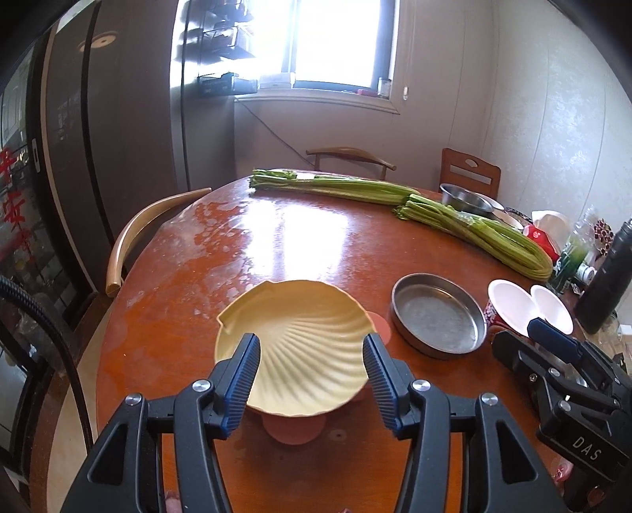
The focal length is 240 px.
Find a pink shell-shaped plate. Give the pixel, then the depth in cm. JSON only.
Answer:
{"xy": [296, 432], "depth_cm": 15.1}

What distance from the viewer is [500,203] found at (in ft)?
3.443

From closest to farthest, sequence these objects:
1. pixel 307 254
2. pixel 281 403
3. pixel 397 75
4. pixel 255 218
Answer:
pixel 281 403 < pixel 307 254 < pixel 255 218 < pixel 397 75

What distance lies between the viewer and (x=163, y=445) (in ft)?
0.460

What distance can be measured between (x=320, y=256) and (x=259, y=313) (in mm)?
157

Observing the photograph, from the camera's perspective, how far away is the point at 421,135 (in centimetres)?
114.9

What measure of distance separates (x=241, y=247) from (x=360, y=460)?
328 millimetres

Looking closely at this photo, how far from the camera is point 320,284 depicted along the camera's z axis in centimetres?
26.3

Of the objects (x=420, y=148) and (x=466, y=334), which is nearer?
(x=466, y=334)

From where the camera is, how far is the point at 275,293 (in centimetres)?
25.4

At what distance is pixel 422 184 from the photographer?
1.336 meters

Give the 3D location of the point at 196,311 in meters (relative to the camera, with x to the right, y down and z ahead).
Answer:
(-0.138, 0.042, 0.261)

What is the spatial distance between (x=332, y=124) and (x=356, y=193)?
0.882m

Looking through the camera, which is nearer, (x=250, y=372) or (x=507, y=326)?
(x=250, y=372)

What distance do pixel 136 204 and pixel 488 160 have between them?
74.54 inches

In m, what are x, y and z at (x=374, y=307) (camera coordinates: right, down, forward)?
(0.076, 0.040, 0.296)

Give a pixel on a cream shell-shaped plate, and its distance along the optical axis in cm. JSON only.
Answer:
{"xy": [296, 347], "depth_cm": 22.0}

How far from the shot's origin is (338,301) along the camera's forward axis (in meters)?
0.255

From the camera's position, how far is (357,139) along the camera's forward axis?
119.9 cm
